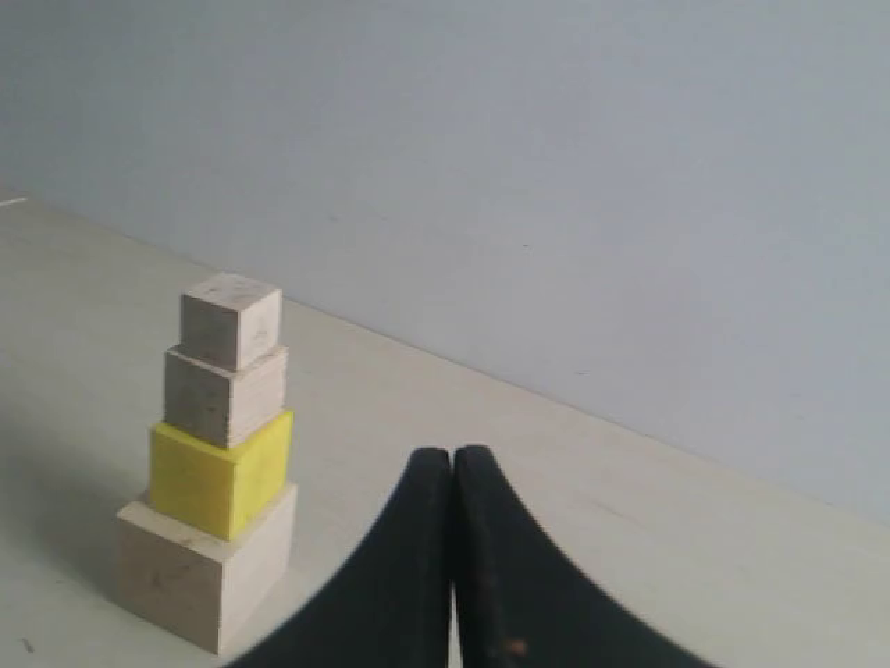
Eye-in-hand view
Question: Is the small wooden cube at 230,313 more than 0.09 m wide?
Answer: No

Question: In this wrist photo, which way must the small wooden cube at 230,313 be shifted sideways to sit at the horizontal centre?
Answer: right

Question: i want the yellow cube at 212,487 where the small wooden cube at 230,313 is. how far left/right, up/down and forward/back in camera terms? (in metres)
Answer: 0.022 right; 0.104 up; 0.037 back

